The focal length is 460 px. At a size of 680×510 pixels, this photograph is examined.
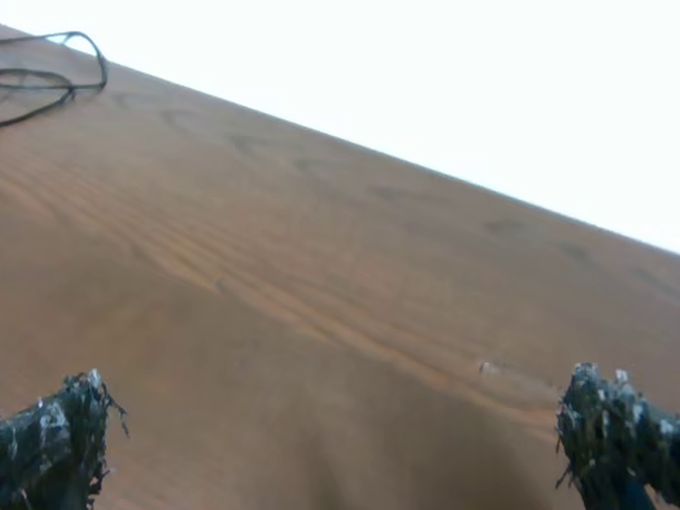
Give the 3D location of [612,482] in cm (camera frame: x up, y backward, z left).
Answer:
(-4.1, -8.4, -4.9)

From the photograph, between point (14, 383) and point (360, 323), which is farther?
point (360, 323)

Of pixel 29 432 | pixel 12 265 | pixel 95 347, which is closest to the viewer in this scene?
pixel 29 432

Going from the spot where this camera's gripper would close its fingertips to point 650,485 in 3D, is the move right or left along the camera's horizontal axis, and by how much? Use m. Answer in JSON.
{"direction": "right", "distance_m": 0.052}

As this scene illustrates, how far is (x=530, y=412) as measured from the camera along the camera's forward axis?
34.4cm

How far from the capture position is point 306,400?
0.315m

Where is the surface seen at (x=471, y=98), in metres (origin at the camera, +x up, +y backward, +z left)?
(0.189, -0.559, -0.158)

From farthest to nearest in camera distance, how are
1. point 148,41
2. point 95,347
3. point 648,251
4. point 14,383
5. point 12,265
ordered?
point 148,41 → point 648,251 → point 12,265 → point 95,347 → point 14,383

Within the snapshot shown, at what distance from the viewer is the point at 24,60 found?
2.169 ft

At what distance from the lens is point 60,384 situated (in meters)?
0.287

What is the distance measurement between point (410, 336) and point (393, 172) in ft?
0.917

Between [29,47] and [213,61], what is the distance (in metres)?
0.318

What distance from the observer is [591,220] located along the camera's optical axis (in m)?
0.583

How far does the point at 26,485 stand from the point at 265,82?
639 millimetres

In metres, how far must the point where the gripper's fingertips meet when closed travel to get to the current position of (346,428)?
0.225

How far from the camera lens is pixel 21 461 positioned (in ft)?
0.227

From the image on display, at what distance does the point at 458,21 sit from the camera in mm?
522

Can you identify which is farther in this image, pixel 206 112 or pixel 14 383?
pixel 206 112

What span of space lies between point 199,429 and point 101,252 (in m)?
0.190

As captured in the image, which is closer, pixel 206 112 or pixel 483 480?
pixel 483 480

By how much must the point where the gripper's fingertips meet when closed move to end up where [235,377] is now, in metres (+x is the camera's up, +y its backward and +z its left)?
(-0.051, -0.223, 0.069)

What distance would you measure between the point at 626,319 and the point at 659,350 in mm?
38

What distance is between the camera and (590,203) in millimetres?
574

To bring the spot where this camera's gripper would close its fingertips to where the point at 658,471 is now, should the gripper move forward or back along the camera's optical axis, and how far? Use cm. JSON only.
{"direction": "back", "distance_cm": 2.4}

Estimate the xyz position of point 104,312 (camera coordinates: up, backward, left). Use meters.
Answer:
(-0.043, -0.337, 0.177)

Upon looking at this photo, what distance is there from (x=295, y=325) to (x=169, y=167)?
0.851 ft

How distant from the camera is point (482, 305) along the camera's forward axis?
42.8 centimetres
